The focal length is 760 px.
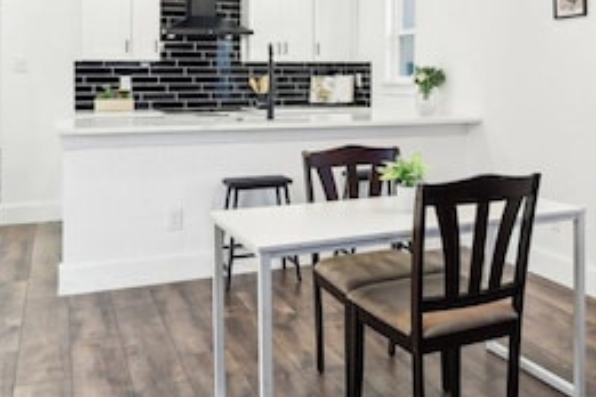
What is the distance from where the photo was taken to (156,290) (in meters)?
4.52

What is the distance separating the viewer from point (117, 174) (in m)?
4.50

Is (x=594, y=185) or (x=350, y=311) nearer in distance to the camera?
(x=350, y=311)

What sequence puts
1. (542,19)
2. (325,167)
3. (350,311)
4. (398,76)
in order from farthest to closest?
(398,76), (542,19), (325,167), (350,311)

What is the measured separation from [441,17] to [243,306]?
8.47 ft

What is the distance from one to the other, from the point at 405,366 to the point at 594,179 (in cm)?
152

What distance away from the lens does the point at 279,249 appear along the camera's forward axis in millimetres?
2283

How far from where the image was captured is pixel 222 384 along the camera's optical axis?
288 cm

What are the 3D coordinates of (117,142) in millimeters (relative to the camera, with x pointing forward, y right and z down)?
(4468, -985, -332)

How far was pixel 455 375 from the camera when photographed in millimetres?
2861

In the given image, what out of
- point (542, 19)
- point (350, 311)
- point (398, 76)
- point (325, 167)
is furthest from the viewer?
point (398, 76)

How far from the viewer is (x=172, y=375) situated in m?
3.29

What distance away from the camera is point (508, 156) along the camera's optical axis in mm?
4662

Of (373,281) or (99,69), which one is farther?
(99,69)

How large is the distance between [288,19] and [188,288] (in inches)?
123

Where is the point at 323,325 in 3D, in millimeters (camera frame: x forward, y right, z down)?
(3468, 125, 543)

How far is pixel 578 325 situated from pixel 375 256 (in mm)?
796

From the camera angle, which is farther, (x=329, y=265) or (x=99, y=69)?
(x=99, y=69)

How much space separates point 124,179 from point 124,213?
19 cm

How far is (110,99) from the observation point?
21.9 feet

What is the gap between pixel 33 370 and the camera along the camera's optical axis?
11.3 ft

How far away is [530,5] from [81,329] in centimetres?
296

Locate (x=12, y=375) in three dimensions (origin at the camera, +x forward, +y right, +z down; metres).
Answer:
(3.40, -1.10, 0.68)
